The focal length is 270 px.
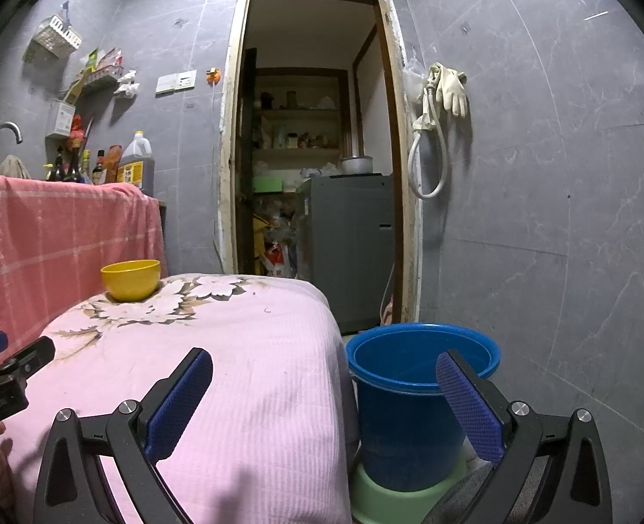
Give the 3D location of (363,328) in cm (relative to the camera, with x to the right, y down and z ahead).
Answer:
(23.3, 36.8, 144.9)

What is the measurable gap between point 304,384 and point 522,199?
0.733 meters

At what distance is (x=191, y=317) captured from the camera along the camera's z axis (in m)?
0.361

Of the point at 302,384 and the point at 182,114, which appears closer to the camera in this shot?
the point at 302,384

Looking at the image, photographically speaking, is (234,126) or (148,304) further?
(234,126)

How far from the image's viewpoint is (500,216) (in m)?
0.678

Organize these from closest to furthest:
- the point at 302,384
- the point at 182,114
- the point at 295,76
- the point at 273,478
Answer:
1. the point at 273,478
2. the point at 302,384
3. the point at 182,114
4. the point at 295,76

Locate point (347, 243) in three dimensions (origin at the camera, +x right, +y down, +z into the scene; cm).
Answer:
(12.8, -9.2, 135.6)

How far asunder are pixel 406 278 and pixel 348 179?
59.0cm

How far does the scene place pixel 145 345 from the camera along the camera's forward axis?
243mm

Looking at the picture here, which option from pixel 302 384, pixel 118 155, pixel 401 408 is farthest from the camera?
pixel 118 155

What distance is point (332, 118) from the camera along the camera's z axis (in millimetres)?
2138

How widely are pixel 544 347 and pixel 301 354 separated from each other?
66.3cm

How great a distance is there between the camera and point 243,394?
192 millimetres

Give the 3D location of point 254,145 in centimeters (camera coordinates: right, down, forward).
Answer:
(-55.6, -97.0, 203.1)

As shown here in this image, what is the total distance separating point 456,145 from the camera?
0.844 metres

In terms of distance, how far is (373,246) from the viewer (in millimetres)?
1386

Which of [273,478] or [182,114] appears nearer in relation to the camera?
[273,478]

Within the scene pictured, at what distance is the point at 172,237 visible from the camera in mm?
862

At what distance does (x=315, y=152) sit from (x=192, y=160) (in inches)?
59.23

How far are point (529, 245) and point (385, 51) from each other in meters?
1.095

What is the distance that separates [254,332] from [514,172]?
775 millimetres

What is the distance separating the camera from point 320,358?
259 millimetres
